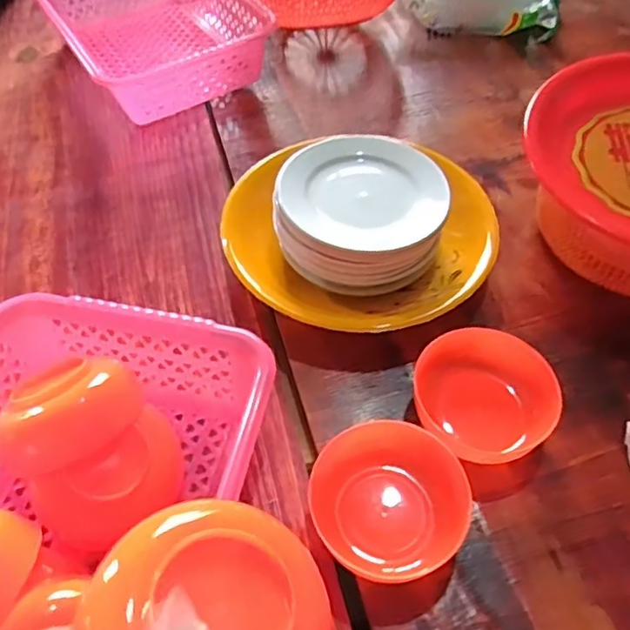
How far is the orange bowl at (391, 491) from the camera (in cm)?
41.3
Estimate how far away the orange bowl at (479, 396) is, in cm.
45.3
